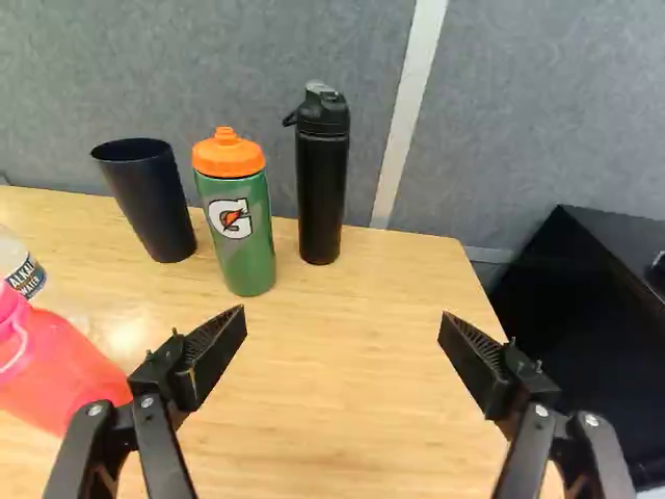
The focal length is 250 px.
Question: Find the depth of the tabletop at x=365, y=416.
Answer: 26.7 cm

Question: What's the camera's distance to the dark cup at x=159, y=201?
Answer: 33.4 cm

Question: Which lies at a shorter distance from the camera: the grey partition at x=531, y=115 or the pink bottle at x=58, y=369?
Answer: the pink bottle

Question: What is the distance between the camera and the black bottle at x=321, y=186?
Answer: 33.7 cm

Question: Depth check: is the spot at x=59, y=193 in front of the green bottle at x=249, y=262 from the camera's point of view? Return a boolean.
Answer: false

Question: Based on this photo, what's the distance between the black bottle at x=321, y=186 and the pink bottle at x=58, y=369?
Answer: 29.9 cm

